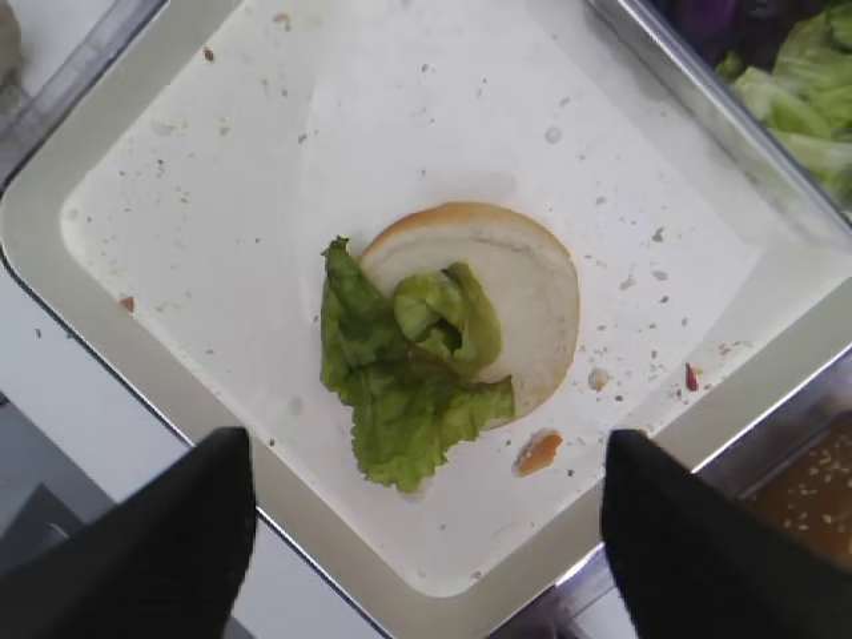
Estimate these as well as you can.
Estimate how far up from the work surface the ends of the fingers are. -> ~5.2 in
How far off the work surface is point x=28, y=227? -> ~0.0 in
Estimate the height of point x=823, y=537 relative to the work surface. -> ~1.4 in
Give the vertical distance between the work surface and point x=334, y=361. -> ~0.6 in
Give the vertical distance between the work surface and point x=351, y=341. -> ~1.0 in
